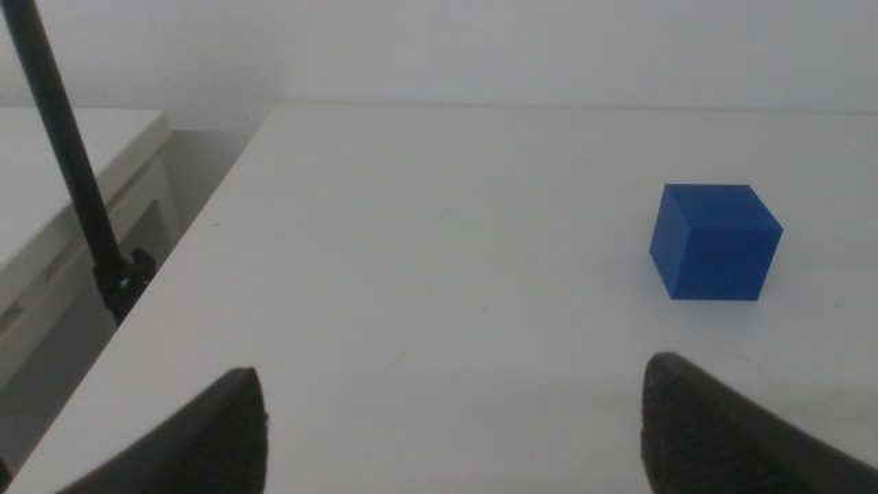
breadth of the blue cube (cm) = 7.3
